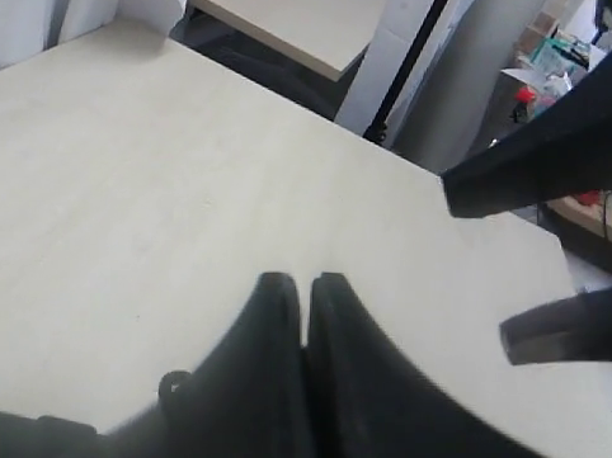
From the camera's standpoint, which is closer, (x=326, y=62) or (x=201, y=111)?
(x=201, y=111)

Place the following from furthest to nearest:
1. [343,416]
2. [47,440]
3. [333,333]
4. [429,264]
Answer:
1. [429,264]
2. [47,440]
3. [333,333]
4. [343,416]

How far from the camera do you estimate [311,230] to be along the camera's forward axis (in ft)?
2.140

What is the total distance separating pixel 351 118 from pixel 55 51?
51.0 centimetres

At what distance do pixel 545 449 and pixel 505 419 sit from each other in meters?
0.037

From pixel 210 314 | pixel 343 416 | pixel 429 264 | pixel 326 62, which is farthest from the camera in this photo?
pixel 326 62

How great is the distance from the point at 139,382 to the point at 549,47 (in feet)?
5.704

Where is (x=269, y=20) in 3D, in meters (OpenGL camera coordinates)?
(-0.073, 0.419, -1.233)

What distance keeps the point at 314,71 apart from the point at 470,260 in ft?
1.932

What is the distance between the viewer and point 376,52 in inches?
39.29

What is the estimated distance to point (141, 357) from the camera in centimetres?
44.2

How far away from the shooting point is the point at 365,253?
2.161ft

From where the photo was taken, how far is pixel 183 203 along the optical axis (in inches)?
23.50

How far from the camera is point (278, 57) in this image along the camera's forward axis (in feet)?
4.101

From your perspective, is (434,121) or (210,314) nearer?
(210,314)

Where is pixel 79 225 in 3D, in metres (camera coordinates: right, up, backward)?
(-0.185, 0.004, -0.515)

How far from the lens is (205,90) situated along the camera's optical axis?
80.4 centimetres

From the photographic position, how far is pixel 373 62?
3.308 ft

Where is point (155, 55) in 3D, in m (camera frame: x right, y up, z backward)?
(-0.202, 0.234, -0.830)

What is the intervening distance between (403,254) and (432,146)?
64.29 inches

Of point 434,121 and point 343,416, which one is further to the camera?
point 434,121

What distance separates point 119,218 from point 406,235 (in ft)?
1.083

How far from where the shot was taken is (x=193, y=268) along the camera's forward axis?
1.748 feet
